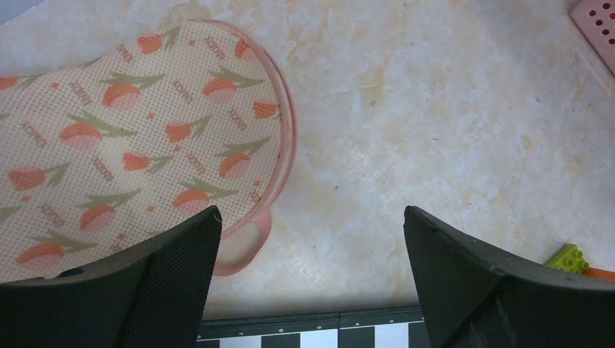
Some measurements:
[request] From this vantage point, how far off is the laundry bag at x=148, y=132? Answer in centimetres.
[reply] It's roughly 27.1 cm from the lens.
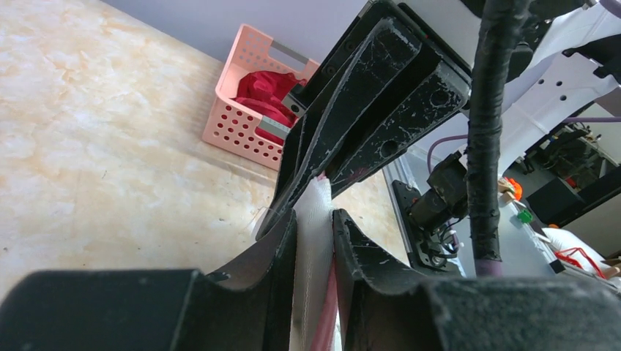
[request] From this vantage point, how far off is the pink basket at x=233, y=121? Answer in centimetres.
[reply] It's roughly 41.3 cm from the lens.
